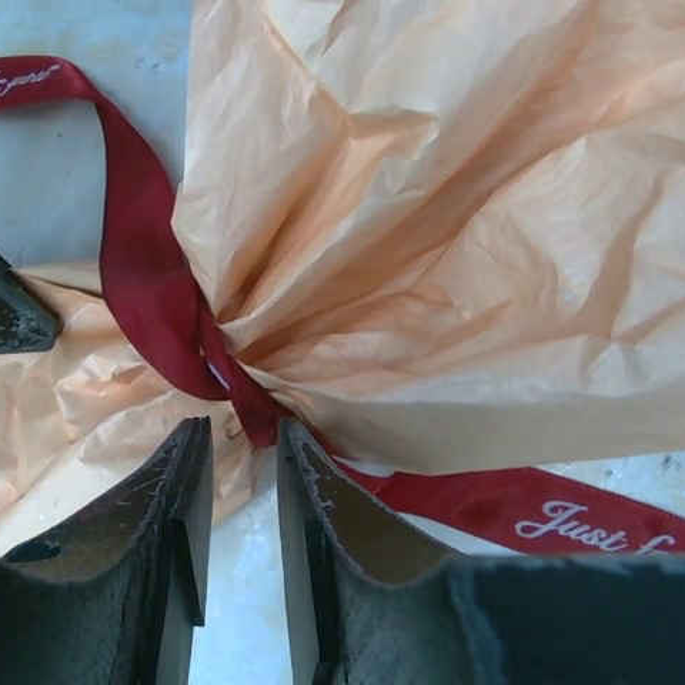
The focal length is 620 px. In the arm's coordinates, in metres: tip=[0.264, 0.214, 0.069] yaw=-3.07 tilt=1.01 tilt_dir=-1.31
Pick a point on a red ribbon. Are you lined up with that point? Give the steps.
Red ribbon: pixel (523, 507)
Where the gripper would land if it went straight down: (253, 430)
Error right in the picture ≈ 0.069 m
Error up in the picture ≈ -0.022 m
Picture right, in the arm's axes = (cos(yaw), sin(yaw)) = (cos(-3.07), sin(-3.07)) = (-0.997, -0.072)
Picture up, in the arm's axes = (-sin(yaw), cos(yaw)) = (0.072, -0.997)
Move = error right × picture right + error up × picture up = 0.069 × (-0.997, -0.072) + (-0.022) × (0.072, -0.997) = (-0.070, 0.017) m
Target = tip + move = (0.264, 0.214) + (-0.070, 0.017) = (0.194, 0.231) m
Distance to move = √((-0.070)² + 0.017²) = 0.072 m
Lined up (within 0.02 m)? 0.072 ≥ 0.02, so no
